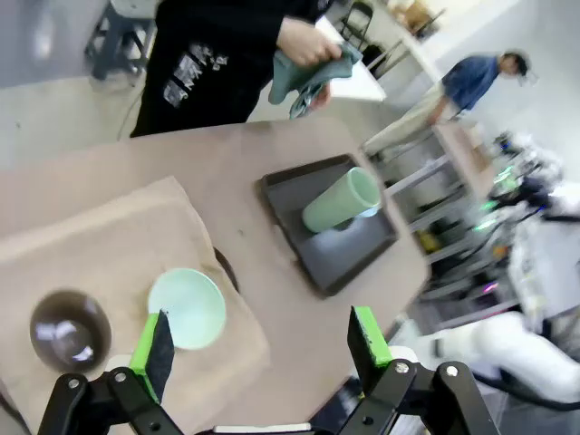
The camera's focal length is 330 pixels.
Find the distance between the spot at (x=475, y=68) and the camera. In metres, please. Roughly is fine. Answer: 1.80 m, roughly.
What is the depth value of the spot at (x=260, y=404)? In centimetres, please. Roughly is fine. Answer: Estimated at 49 cm.
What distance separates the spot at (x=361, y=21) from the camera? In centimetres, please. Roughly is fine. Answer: The spot at (x=361, y=21) sits about 337 cm away.
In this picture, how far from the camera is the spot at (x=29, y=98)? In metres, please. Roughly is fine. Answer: The camera is 1.17 m from the spot at (x=29, y=98).
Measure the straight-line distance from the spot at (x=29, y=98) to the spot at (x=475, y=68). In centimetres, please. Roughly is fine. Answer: approx 266 cm
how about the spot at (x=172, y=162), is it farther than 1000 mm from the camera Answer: No
